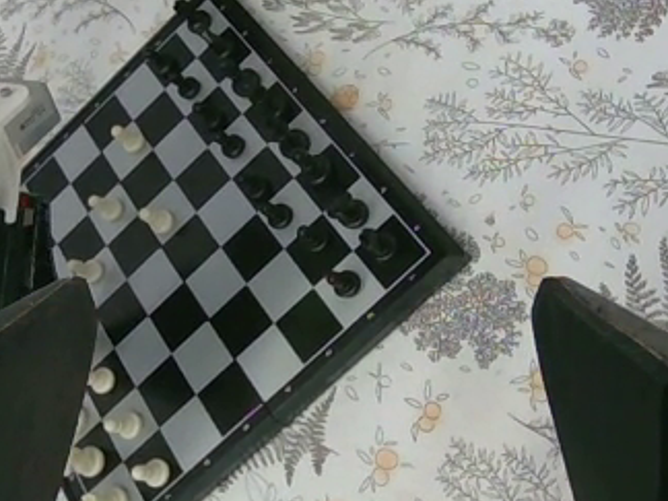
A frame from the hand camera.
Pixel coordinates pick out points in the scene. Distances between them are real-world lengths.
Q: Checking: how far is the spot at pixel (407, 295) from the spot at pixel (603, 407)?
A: 12.9 inches.
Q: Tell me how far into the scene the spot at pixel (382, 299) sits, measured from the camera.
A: 17.8 inches.
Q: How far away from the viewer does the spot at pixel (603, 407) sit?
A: 4.7 inches.
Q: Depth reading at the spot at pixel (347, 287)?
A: 18.0 inches.
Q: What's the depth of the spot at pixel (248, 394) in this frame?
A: 18.5 inches.
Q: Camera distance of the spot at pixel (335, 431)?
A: 18.2 inches.
